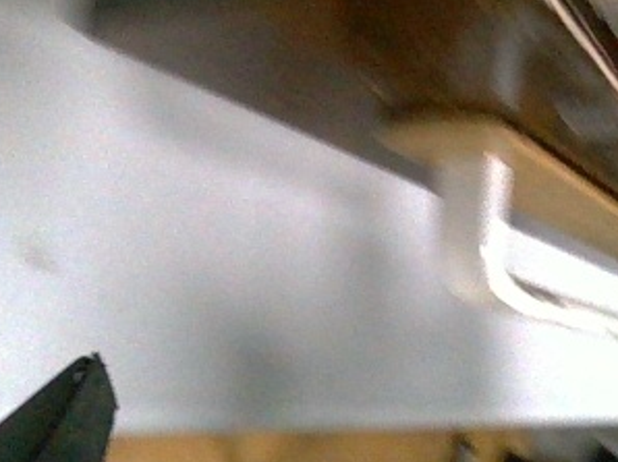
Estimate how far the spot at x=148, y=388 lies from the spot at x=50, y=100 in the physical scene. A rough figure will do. 11 cm
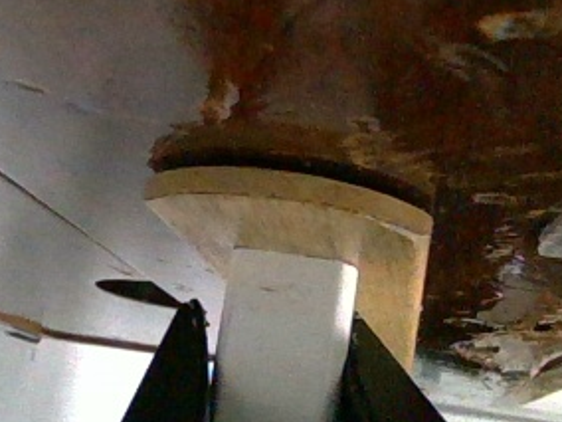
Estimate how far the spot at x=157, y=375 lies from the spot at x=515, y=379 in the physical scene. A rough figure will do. 14 cm
